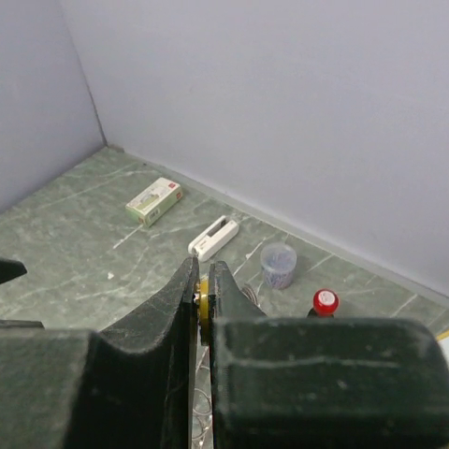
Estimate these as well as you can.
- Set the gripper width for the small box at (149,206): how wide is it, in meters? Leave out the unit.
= 0.060
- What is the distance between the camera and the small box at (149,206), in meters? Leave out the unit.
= 0.732
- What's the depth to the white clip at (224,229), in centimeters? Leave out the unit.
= 69.1
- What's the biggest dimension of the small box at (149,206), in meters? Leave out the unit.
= 0.116
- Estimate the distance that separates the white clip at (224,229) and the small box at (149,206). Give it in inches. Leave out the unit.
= 6.3
